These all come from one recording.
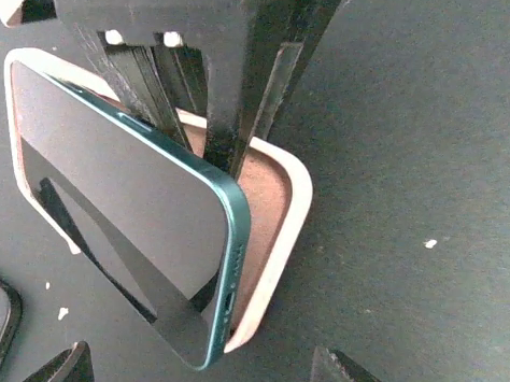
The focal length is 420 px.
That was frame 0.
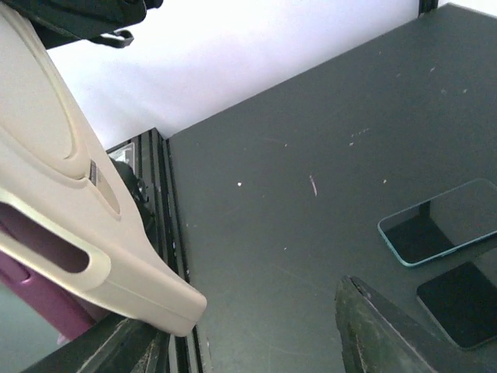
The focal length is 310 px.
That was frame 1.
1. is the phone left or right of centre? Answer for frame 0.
left
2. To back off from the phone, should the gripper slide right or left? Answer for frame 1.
left
